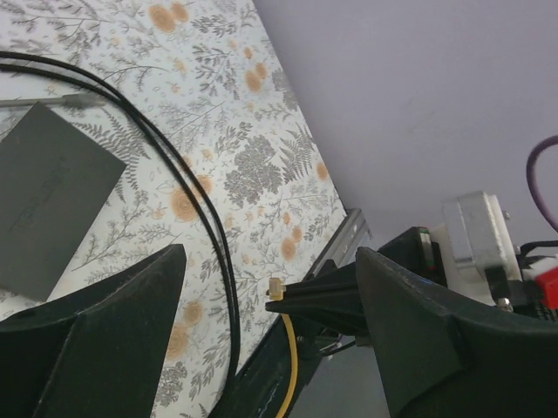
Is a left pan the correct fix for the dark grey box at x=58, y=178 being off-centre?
Yes
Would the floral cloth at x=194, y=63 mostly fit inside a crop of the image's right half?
No
